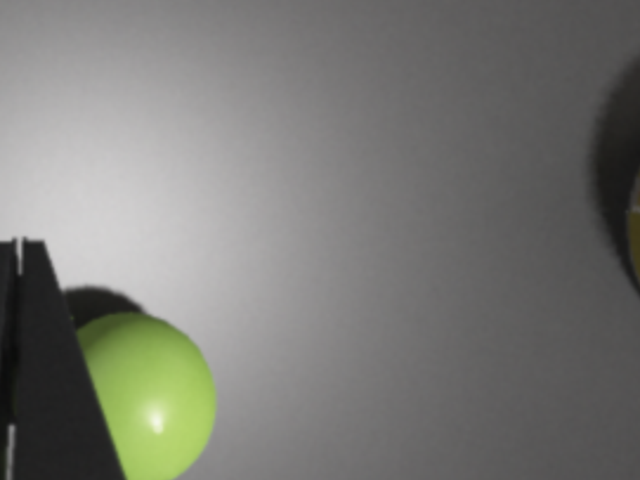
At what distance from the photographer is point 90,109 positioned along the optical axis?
0.790 feet

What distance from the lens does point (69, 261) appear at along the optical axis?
244mm

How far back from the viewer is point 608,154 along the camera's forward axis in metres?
0.325

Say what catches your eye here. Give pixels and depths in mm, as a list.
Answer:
- ball (149,393): 217 mm

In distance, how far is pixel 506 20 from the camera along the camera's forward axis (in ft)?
0.984

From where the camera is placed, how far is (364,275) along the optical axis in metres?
0.289

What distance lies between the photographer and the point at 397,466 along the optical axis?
30.4 centimetres
